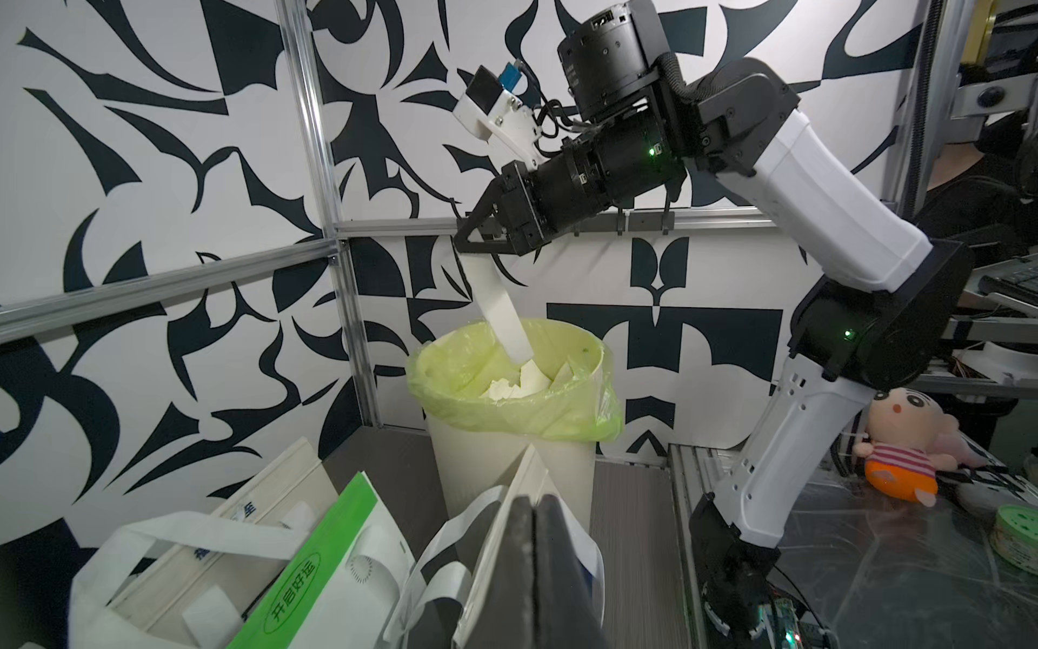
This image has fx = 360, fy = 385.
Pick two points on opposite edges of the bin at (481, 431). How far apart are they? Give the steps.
Actual size ≈ 24.9 cm
Edge pixels: (425, 410), (621, 430)
Apparent size = √((621 − 425)² + (430 − 410)²) = 197 px
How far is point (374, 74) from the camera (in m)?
0.690
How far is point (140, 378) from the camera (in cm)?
51.1
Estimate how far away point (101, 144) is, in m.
0.454
